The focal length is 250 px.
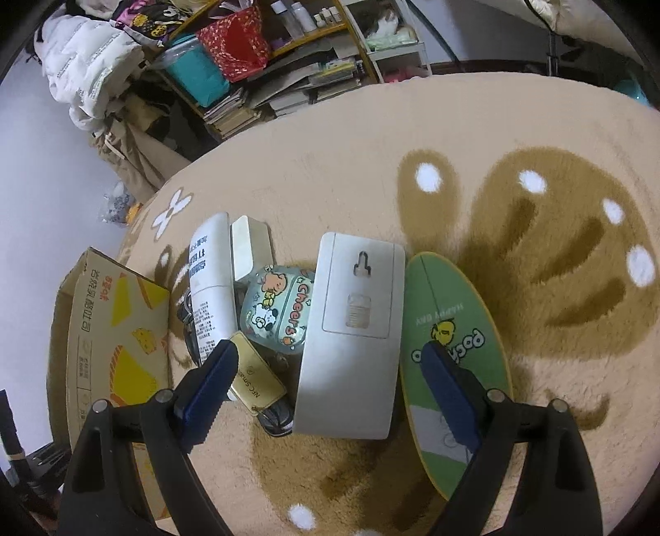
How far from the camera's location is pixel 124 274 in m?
0.185

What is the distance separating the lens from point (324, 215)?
187 millimetres

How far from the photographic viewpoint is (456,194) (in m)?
0.147

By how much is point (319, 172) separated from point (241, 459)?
238 mm

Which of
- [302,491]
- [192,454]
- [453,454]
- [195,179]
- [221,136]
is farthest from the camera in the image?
[221,136]

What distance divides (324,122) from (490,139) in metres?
0.175

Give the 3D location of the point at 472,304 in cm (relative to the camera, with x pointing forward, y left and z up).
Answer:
(11.4, -7.2, -1.6)

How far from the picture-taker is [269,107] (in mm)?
830

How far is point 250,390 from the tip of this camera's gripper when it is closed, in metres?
0.062

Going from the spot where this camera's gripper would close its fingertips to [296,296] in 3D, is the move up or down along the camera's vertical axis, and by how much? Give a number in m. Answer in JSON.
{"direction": "up", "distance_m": 0.024}

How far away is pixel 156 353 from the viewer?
195 mm

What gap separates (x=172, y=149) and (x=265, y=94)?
465 mm

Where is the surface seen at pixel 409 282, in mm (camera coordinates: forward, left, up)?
(136, -44, -4)

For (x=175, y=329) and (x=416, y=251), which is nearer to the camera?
(x=416, y=251)

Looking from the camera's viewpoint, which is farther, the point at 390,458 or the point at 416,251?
the point at 416,251

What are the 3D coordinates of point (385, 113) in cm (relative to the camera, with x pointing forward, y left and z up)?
(21.3, -5.6, 16.0)

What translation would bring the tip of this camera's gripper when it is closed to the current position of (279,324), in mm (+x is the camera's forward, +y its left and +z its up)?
(14, 30, 7)

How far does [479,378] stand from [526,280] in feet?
0.196

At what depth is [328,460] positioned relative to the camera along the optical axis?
117mm

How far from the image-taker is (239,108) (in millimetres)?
787

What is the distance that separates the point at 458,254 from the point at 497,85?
223 mm

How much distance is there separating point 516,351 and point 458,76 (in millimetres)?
292

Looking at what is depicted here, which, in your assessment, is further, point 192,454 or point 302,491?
point 192,454

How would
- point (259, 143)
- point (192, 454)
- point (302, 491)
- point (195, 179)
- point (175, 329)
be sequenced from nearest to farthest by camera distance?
1. point (302, 491)
2. point (192, 454)
3. point (175, 329)
4. point (259, 143)
5. point (195, 179)

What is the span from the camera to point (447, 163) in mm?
159

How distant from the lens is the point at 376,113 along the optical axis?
0.217 meters

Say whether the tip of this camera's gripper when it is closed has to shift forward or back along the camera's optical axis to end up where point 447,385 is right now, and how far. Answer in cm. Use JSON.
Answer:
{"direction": "back", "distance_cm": 5.1}
